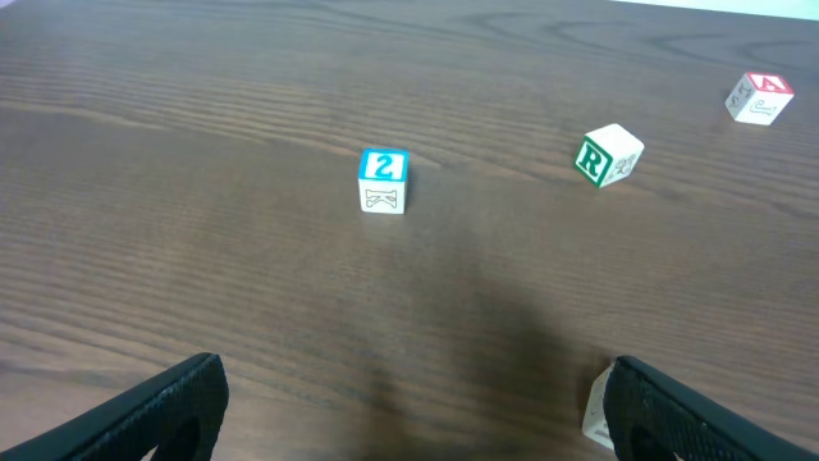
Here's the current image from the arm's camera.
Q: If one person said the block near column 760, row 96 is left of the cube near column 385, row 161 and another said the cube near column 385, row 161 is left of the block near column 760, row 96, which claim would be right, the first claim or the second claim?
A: The second claim.
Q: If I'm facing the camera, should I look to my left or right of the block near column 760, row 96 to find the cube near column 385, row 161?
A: Right.
